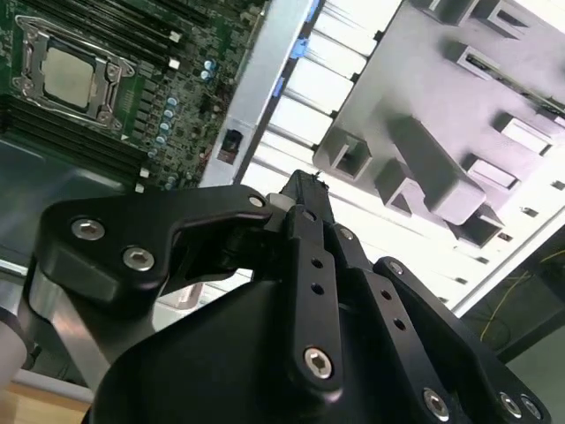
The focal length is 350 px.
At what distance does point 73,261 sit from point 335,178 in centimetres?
33.8

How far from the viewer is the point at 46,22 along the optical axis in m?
0.294

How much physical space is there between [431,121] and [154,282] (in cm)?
33.6

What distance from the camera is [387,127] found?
34.6cm

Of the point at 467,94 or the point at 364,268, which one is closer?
the point at 364,268

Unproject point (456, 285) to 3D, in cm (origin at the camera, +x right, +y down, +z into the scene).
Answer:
(23.5, 10.1, 46.4)

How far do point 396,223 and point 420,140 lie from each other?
0.449 feet

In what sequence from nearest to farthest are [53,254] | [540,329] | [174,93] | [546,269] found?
[53,254] < [174,93] < [546,269] < [540,329]

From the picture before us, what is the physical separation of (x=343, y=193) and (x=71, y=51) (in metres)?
0.297

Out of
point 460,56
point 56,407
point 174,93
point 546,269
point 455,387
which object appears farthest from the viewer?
point 546,269

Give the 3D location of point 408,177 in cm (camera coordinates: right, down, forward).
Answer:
(12.2, -3.2, 33.5)

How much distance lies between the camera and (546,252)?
4.596 ft

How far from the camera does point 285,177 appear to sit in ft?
1.271

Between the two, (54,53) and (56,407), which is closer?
(54,53)

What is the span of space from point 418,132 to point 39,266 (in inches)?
12.23

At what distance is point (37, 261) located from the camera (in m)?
0.071

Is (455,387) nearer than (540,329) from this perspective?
Yes

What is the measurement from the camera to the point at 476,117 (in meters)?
0.336

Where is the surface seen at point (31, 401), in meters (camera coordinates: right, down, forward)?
(-0.697, 0.534, 0.964)

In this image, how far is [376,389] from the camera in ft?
0.233

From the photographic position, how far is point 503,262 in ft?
1.447

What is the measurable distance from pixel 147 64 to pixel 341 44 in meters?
0.175

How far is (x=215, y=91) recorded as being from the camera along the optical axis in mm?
321
